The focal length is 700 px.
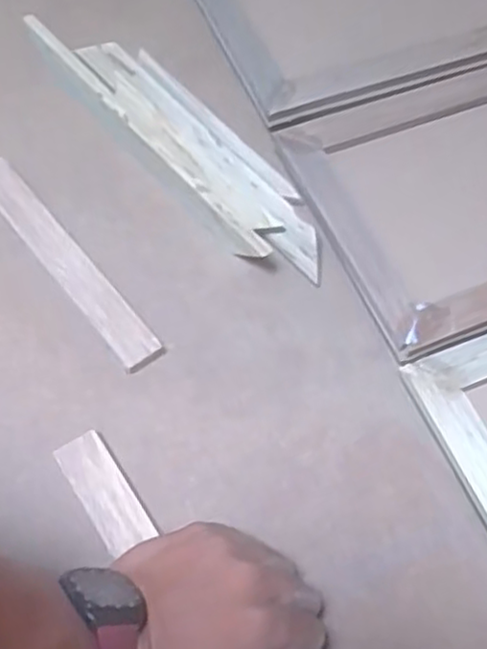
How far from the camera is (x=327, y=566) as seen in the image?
0.411 metres

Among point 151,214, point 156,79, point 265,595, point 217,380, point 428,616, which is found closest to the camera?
point 265,595

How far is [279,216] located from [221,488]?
0.202m

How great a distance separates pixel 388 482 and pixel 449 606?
7.9 cm

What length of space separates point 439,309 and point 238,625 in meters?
0.250

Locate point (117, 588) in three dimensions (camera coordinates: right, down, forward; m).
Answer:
(-0.063, 0.132, 0.347)

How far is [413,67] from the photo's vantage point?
22.81 inches

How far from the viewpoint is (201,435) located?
444 millimetres

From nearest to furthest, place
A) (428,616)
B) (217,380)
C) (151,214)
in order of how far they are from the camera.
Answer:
1. (428,616)
2. (217,380)
3. (151,214)

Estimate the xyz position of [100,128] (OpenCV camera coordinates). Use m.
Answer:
(-0.110, -0.151, 0.551)

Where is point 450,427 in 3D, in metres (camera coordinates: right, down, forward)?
(0.129, 0.064, 0.434)

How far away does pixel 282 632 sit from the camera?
13.32 inches

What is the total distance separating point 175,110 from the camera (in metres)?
0.557

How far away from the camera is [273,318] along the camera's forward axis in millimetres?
491

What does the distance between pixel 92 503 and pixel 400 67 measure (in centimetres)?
41.3

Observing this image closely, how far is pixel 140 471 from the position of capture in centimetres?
43.4

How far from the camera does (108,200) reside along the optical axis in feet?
1.743

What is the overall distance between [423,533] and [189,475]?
0.149 m

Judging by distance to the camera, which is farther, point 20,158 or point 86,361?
point 20,158

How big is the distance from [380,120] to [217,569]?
374 millimetres

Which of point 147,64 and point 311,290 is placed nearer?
point 311,290

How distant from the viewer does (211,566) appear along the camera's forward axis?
0.351m
